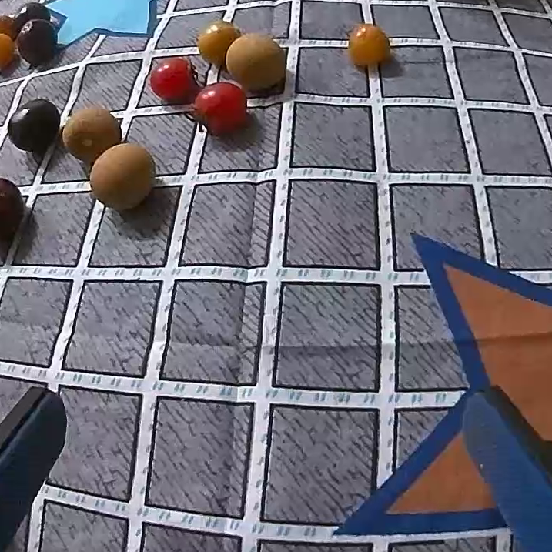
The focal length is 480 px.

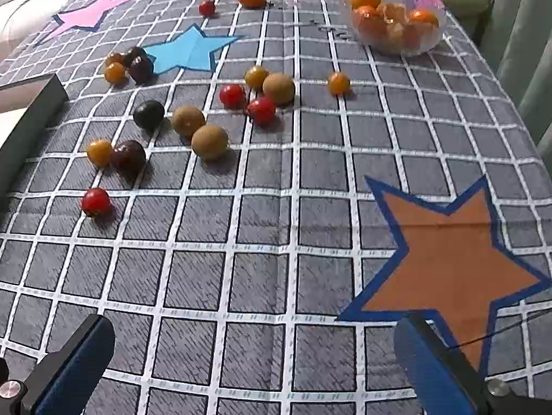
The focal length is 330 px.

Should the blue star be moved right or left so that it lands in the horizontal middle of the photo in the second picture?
right
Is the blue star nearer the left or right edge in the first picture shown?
left
